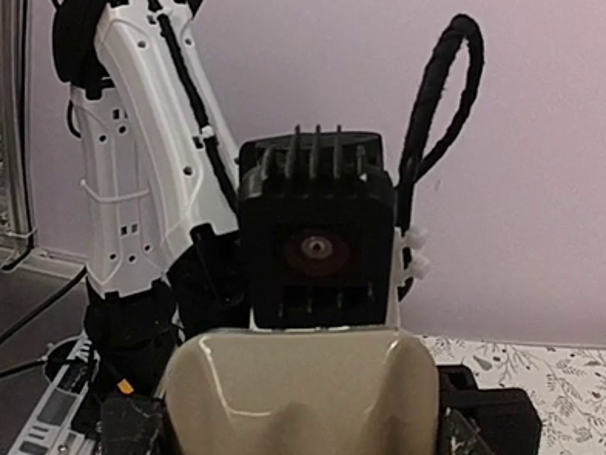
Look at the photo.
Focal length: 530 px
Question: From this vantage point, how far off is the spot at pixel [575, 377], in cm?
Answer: 65.5 cm.

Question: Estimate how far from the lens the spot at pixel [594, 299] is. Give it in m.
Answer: 0.746 m.

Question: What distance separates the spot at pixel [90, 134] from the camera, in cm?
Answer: 40.2 cm.

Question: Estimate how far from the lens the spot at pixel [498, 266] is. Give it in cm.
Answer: 72.4 cm.

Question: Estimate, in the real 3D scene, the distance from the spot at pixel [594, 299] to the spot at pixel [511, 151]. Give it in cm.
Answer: 30.6 cm.

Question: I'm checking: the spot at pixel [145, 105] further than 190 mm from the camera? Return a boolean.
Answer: True

